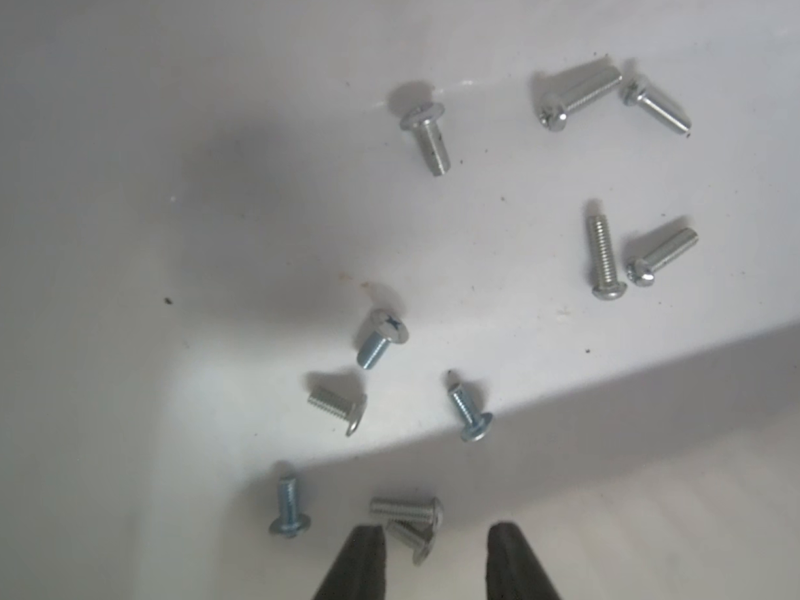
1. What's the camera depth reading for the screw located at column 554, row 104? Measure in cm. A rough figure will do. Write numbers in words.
eleven centimetres
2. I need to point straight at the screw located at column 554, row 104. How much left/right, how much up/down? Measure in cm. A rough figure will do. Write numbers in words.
three centimetres right, then eight centimetres up
